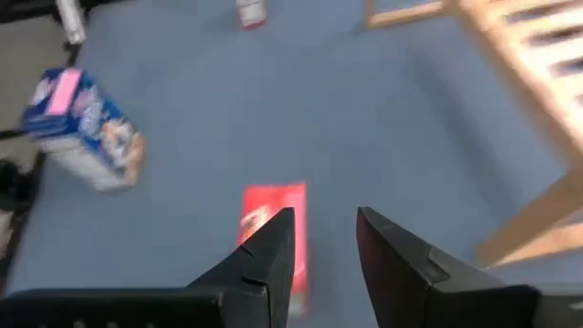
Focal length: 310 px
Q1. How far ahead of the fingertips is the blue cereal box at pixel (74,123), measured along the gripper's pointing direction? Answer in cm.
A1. 18.4 cm

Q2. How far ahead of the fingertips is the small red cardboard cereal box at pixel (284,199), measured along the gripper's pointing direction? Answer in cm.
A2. 11.8 cm

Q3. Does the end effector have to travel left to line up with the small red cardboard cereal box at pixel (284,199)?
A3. yes

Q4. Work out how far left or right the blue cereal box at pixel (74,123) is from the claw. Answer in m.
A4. left 0.221 m

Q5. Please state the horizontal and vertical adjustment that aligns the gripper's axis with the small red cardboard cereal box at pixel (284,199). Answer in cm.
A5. left 2.4 cm and down 4.8 cm

